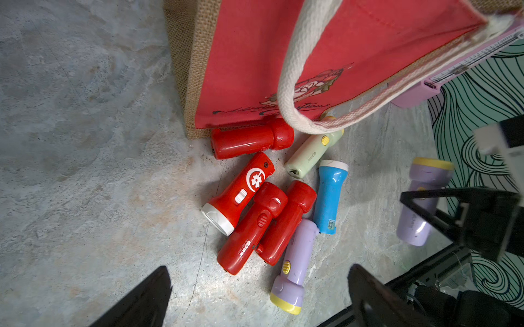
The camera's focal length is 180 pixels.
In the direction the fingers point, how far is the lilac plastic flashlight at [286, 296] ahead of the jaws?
About 8.5 centimetres
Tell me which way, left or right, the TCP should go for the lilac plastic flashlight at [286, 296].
Right
